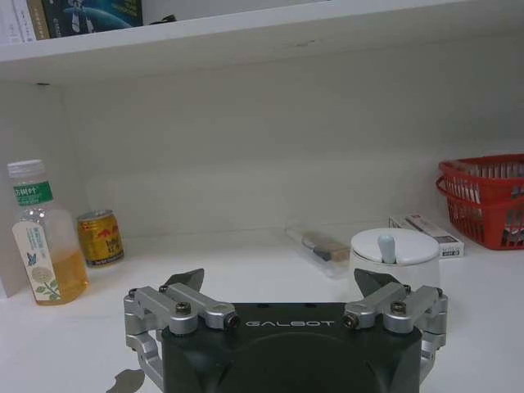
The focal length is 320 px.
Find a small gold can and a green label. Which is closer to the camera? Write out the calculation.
Small gold can: at (101, 237), depth ≈ 55.3 cm
Green label: at (33, 193), depth ≈ 42.7 cm
Depths: 42.7 < 55.3
Answer: green label
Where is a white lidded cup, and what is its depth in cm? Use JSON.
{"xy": [393, 256], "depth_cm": 28.4}
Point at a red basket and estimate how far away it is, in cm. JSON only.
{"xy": [485, 201], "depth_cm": 46.8}
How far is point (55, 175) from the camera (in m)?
0.606
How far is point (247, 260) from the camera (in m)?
0.540
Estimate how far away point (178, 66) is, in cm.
54.9
